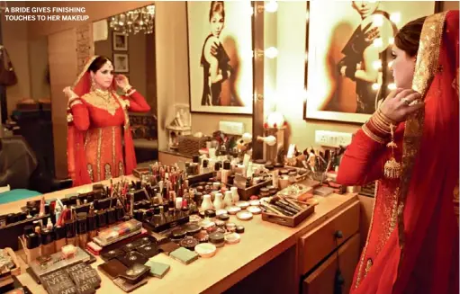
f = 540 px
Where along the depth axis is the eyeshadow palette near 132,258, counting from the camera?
1.48 m
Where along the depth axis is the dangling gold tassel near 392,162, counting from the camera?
1.30 m
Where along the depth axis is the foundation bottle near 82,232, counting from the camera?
1.58 m
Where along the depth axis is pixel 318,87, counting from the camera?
2.33 m
